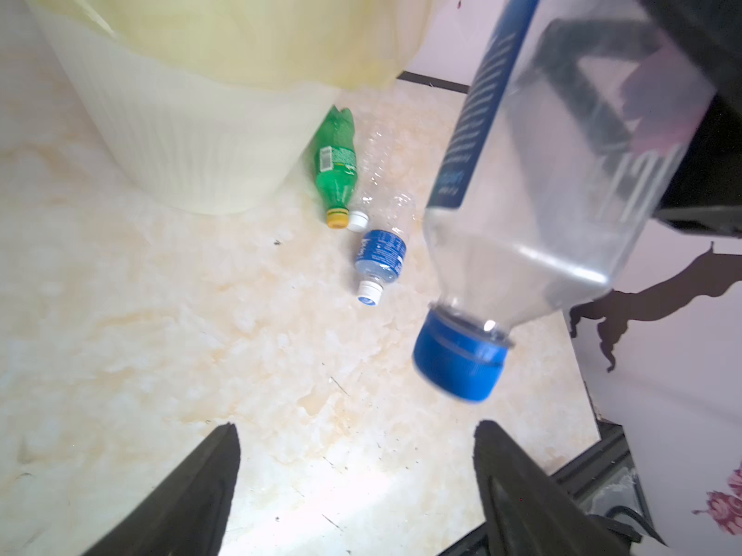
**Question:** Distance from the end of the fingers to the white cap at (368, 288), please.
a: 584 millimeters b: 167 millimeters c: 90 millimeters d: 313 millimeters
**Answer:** d

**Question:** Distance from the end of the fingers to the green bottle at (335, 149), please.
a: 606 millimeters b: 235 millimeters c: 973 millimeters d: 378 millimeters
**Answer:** d

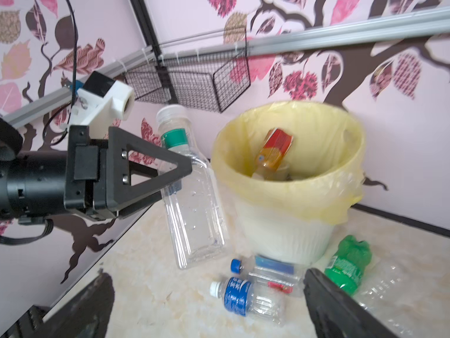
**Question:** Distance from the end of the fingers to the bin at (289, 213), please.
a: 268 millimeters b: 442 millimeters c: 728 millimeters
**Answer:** a

